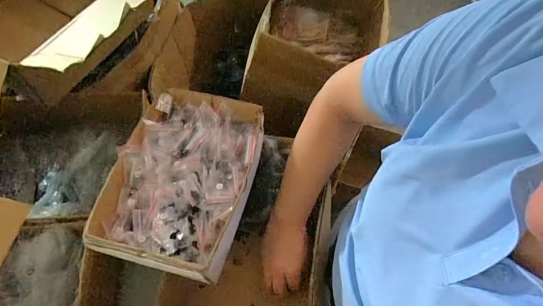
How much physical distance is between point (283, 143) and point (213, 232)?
0.209 metres

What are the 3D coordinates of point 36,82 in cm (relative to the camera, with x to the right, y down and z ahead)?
(-36.1, -10.7, 50.3)

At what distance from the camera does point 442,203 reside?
270mm

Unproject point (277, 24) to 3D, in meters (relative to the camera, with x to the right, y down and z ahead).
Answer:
(0.014, -0.287, 0.729)

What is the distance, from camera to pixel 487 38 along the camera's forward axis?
0.244m

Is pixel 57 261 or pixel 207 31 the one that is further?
pixel 207 31

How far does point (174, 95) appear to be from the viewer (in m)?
0.520

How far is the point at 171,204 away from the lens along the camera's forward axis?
45.9 cm

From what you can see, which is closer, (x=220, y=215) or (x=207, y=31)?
(x=220, y=215)

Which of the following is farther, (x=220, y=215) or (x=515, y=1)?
(x=220, y=215)

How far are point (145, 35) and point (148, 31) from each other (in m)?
0.014

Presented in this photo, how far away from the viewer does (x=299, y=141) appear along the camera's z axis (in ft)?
1.649

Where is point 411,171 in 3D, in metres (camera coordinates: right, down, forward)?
(0.125, 0.017, 0.289)

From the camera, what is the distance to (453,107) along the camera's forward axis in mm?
268

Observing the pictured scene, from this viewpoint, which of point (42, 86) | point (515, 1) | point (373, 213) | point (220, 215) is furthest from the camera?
point (42, 86)

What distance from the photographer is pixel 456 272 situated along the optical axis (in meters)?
0.250

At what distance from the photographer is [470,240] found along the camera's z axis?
0.248m

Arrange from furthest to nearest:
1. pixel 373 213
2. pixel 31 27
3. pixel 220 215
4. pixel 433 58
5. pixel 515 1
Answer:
pixel 31 27
pixel 220 215
pixel 373 213
pixel 433 58
pixel 515 1

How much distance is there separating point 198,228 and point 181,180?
74 mm

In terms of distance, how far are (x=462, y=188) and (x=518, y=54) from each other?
103 millimetres

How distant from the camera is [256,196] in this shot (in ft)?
1.823

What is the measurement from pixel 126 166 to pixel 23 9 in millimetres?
512

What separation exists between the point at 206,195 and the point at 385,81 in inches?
10.55
